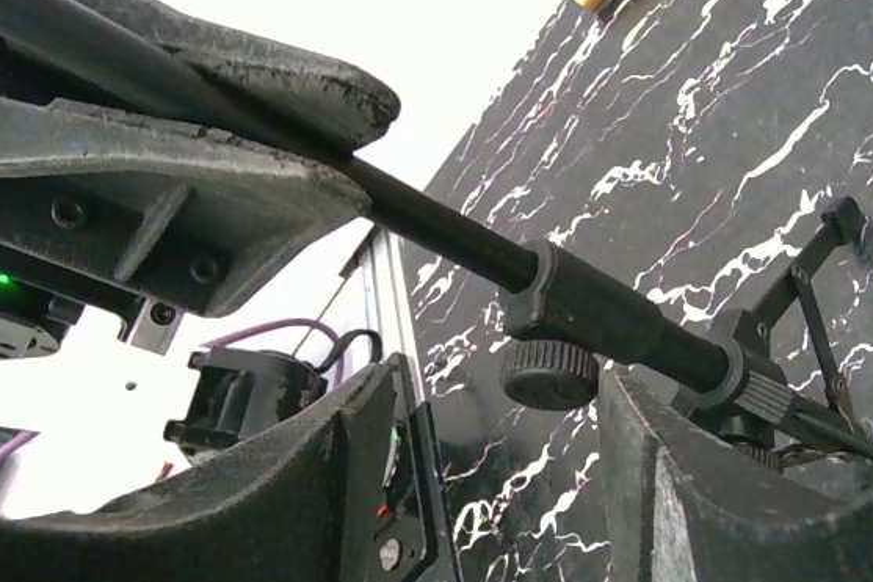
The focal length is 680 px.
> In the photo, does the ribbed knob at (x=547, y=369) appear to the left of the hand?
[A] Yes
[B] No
B
